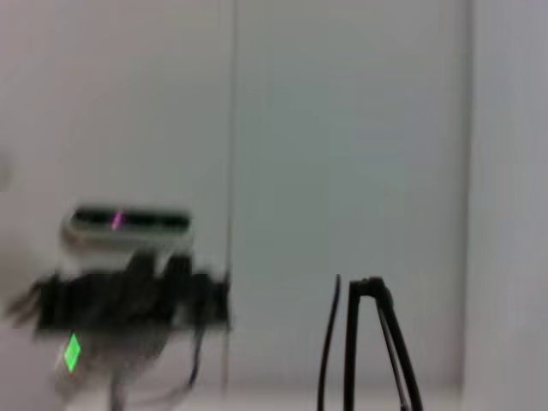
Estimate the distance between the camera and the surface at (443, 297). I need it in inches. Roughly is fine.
The surface at (443, 297) sits about 28 inches away.
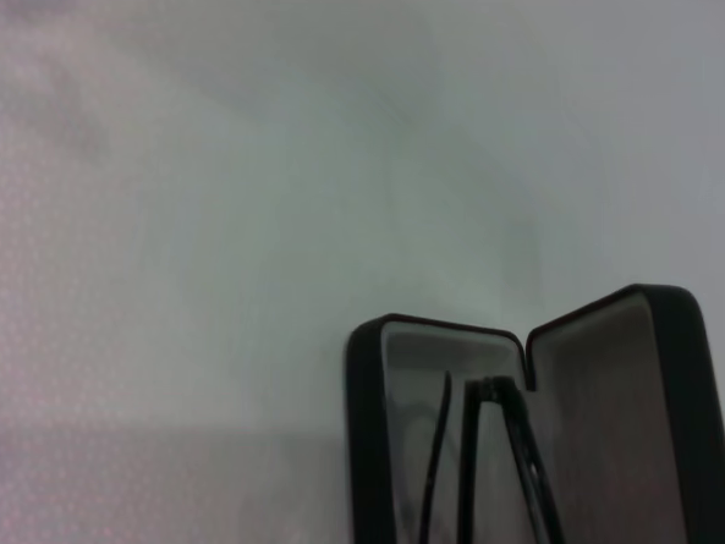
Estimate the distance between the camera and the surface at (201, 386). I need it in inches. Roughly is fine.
The surface at (201, 386) sits about 8 inches away.
